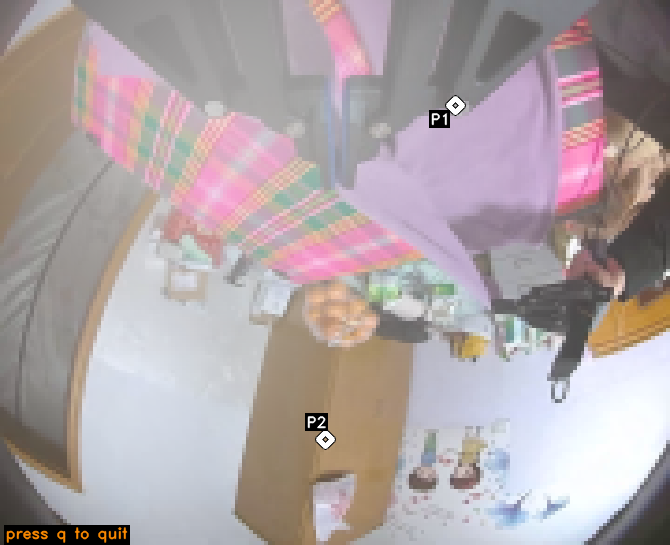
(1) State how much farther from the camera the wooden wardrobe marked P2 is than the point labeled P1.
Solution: My estimate is 83.7 centimeters.
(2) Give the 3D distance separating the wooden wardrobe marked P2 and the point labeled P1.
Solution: Roughly 120.7 centimeters.
